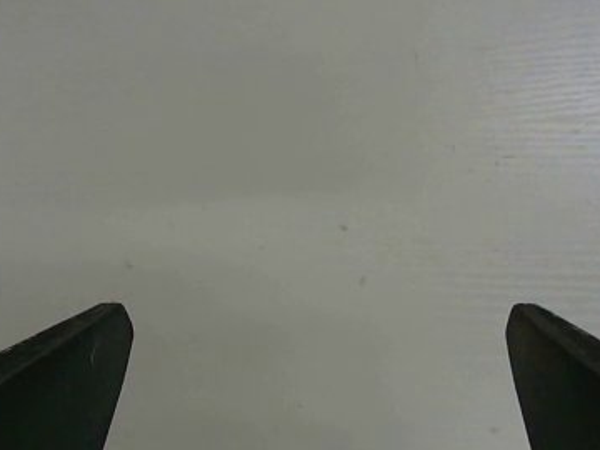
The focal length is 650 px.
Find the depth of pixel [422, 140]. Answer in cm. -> 27.4 centimeters
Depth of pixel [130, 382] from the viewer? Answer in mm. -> 296 millimeters
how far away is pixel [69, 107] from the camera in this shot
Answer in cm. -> 29.4 centimeters
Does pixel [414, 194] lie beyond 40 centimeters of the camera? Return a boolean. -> false
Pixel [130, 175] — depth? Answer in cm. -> 29.2 centimeters
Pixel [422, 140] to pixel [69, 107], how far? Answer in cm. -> 15.6 centimeters
